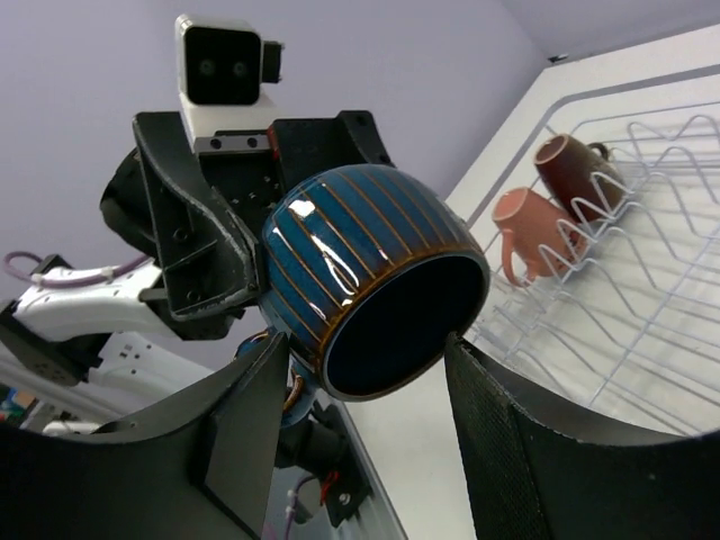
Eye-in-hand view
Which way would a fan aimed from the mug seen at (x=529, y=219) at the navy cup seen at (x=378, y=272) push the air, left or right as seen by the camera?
left
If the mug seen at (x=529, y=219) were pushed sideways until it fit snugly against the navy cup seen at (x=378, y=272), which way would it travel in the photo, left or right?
left
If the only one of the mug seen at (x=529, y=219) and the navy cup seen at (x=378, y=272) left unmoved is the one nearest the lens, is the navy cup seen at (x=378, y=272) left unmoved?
yes
